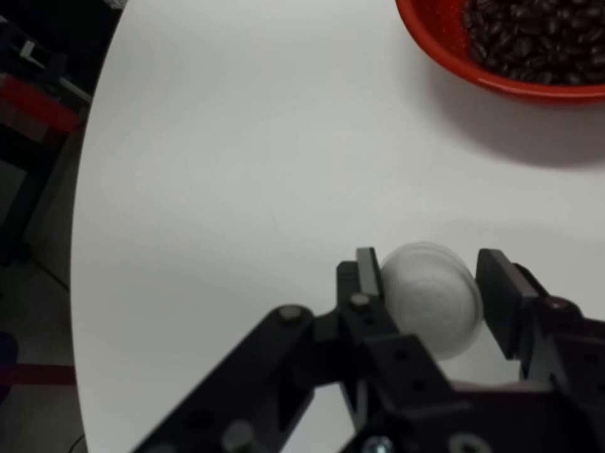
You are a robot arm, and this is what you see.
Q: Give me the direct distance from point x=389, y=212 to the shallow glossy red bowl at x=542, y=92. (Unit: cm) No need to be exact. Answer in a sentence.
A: The Euclidean distance from point x=389, y=212 to the shallow glossy red bowl at x=542, y=92 measures 9 cm.
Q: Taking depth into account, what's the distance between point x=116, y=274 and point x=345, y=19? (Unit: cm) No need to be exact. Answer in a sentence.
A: Measured in 3D, the distance from point x=116, y=274 to point x=345, y=19 is 21 cm.
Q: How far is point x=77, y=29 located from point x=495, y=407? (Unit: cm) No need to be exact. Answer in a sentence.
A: The actual distance between point x=77, y=29 and point x=495, y=407 is close to 43 cm.
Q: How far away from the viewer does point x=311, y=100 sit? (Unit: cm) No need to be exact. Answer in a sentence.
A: Point x=311, y=100 is at a depth of 28 cm.
